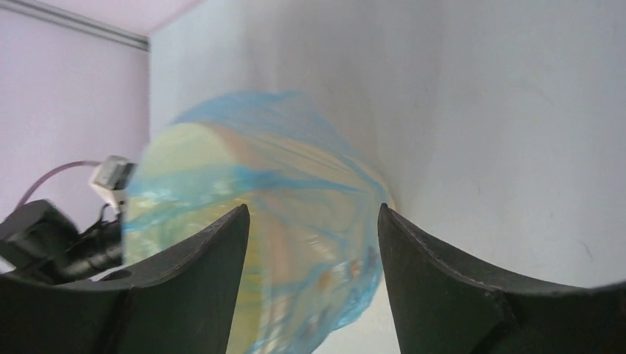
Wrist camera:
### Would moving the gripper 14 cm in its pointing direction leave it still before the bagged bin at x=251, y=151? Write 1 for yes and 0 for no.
0

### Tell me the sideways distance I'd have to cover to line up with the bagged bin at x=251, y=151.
4.7 cm left.

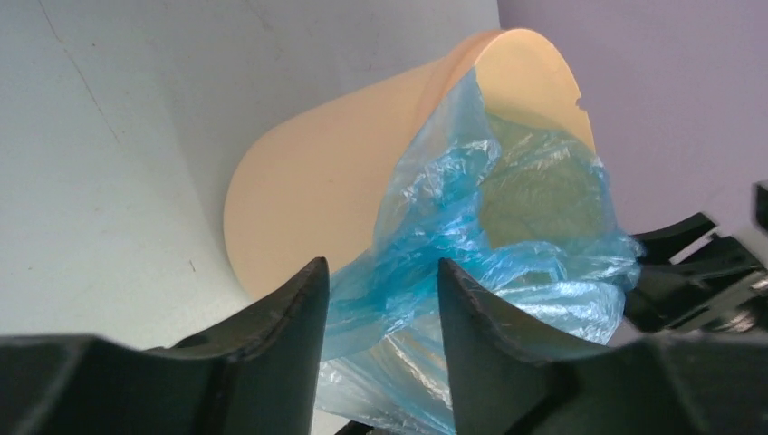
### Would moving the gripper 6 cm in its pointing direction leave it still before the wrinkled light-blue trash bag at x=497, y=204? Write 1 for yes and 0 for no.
1

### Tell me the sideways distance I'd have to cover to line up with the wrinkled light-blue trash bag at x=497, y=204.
8.9 cm right.

